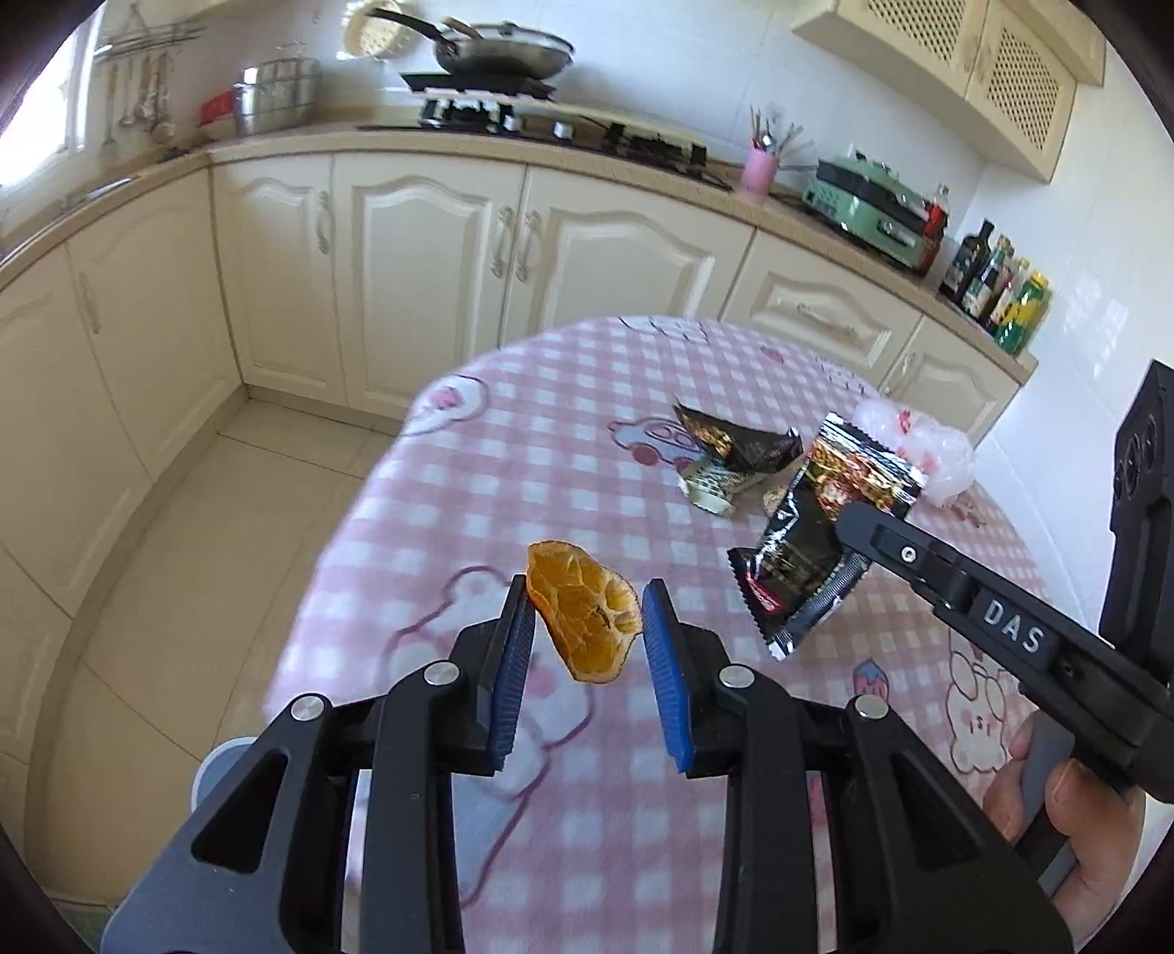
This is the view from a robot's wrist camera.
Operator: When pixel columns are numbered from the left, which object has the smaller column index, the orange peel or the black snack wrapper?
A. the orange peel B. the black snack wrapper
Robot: A
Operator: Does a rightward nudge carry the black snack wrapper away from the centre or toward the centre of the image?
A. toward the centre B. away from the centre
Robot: B
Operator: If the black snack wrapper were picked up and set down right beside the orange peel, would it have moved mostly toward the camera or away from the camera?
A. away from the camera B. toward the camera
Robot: B
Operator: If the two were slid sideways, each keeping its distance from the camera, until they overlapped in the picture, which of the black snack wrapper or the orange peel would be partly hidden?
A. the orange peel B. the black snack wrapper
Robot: B
